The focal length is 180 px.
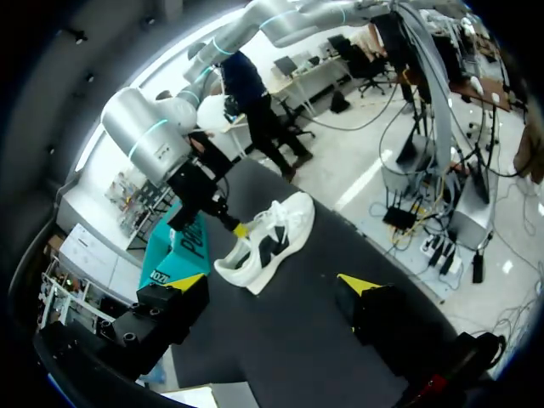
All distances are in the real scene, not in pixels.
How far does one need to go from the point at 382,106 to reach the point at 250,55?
2469 mm

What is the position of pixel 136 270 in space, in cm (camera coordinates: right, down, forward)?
(-265.9, 121.5, 260.8)

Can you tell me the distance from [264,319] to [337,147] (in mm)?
1983

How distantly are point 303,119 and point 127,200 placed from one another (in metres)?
3.756

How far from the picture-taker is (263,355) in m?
0.286

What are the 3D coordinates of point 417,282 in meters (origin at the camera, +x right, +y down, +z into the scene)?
(0.742, 0.379, 0.634)

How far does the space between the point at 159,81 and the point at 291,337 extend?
3.654 metres

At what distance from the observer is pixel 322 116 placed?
104.97 inches

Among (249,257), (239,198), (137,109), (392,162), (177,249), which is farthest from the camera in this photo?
(392,162)

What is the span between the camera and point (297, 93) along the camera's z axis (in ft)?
9.726

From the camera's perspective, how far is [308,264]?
0.380 m

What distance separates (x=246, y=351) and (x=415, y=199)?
45.64 inches

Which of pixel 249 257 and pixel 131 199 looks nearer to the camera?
pixel 249 257

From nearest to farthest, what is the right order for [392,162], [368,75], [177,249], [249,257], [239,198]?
[249,257] < [177,249] < [239,198] < [392,162] < [368,75]

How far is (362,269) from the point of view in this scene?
30.1 centimetres

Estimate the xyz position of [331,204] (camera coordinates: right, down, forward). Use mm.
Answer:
(501, -34, 1461)

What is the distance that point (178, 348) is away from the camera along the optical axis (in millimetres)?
402

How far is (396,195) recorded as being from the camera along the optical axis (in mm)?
957

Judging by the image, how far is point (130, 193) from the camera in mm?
2699

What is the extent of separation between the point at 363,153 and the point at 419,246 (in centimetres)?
117.2

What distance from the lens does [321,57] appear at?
8.940 feet

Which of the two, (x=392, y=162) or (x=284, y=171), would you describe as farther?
(x=284, y=171)

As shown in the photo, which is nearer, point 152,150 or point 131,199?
point 152,150
